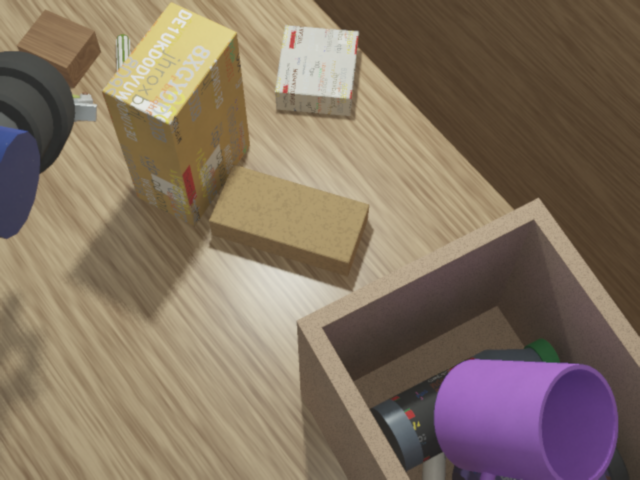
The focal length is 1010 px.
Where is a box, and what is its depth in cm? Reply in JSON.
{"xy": [289, 220], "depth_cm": 88.5}
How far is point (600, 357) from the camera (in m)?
0.73
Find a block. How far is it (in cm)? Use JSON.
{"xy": [62, 45], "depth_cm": 96.2}
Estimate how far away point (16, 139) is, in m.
0.51
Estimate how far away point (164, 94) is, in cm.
77.1
